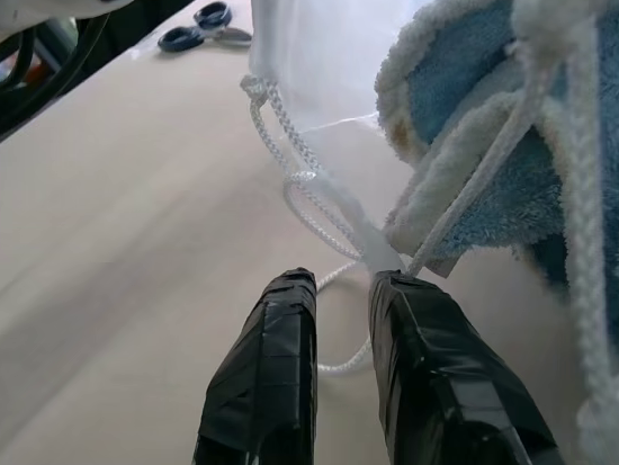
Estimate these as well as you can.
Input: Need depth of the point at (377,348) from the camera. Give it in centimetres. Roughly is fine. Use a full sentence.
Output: The depth of the point at (377,348) is 8 centimetres.
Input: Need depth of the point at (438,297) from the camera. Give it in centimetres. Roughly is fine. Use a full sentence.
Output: The depth of the point at (438,297) is 8 centimetres.
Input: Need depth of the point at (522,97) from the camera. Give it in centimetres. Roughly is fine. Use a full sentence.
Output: The depth of the point at (522,97) is 8 centimetres.
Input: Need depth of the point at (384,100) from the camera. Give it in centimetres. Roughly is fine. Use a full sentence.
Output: The depth of the point at (384,100) is 12 centimetres.
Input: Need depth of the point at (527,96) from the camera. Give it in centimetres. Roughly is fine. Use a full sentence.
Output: The depth of the point at (527,96) is 8 centimetres.
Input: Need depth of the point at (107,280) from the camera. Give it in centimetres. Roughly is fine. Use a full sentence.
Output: The depth of the point at (107,280) is 26 centimetres.
